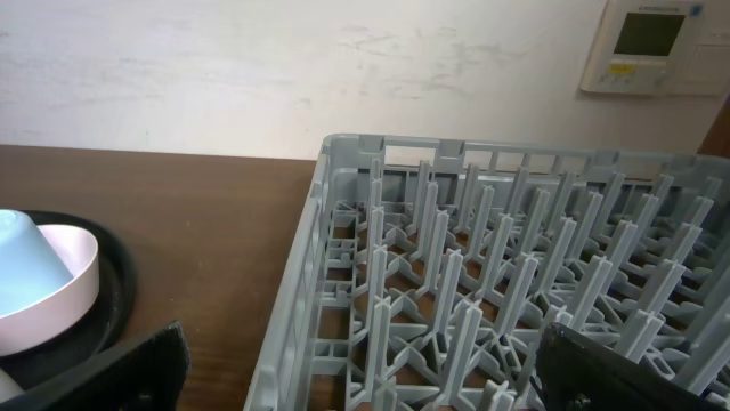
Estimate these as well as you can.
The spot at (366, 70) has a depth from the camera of 0.546 m.
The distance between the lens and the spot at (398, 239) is 0.400 m.
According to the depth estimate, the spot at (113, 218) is 0.437 m from the camera.
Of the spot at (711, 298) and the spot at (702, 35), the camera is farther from the spot at (702, 35).
